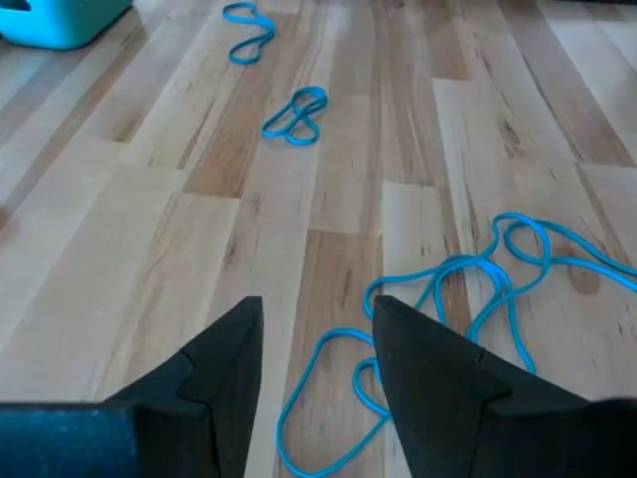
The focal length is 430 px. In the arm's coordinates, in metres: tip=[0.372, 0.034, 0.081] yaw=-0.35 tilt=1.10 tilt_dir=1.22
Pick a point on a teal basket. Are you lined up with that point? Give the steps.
Teal basket: at (47, 24)
Where the gripper would land, going straight down: (310, 440)
Offset right in the picture ≈ -0.214 m
Offset up in the picture ≈ 0.326 m
Picture right, in the arm's axes = (cos(yaw), sin(yaw)) = (cos(-0.35), sin(-0.35)) = (0.939, -0.343)
Picture up, in the arm's axes = (-sin(yaw), cos(yaw)) = (0.343, 0.939)
Move = offset right × picture right + offset up × picture up = -0.214 × (0.939, -0.343) + 0.326 × (0.343, 0.939) = (-0.089, 0.380) m
Goal = tip + move = (0.372, 0.034) + (-0.089, 0.380) = (0.283, 0.414) m
Length of the move = √((-0.089)² + 0.380²) = 0.390 m
Lined up (within 0.02 m)? 0.390 ≥ 0.02, so no
